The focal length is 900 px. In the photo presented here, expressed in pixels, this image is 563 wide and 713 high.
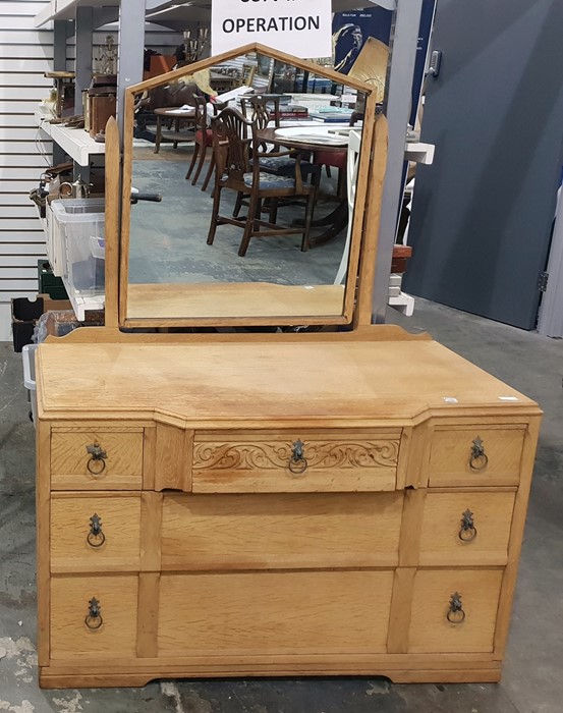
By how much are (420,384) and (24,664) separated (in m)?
1.34

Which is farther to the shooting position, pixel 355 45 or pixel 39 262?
pixel 39 262

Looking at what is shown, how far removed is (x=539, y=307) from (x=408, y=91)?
3687mm

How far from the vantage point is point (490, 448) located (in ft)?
7.72

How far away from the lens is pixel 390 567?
2396mm

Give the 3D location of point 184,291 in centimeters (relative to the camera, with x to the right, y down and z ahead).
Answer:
(-30, -20, 277)

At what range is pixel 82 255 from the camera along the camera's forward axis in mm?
2941

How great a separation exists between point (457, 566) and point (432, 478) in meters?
0.28

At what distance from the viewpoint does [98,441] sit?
2.20 metres

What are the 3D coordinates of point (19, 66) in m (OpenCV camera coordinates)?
(-1.43, -1.58, 4.92)

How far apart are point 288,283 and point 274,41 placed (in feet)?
2.38

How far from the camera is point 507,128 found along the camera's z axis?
601 centimetres

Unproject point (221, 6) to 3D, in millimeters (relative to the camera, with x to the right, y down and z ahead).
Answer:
(-166, -966, 2482)

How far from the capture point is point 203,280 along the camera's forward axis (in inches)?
110

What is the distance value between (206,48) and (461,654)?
2025 millimetres

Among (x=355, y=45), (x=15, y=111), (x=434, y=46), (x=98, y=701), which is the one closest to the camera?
(x=98, y=701)

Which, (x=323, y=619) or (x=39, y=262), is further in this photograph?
(x=39, y=262)

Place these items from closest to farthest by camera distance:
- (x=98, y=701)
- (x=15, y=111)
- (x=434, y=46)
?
(x=98, y=701)
(x=15, y=111)
(x=434, y=46)

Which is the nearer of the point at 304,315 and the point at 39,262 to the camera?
the point at 304,315

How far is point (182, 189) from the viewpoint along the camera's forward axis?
8.91 ft

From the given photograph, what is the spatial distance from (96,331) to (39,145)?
2764mm

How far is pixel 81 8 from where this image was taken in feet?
13.5

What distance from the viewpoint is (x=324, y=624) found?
2424mm
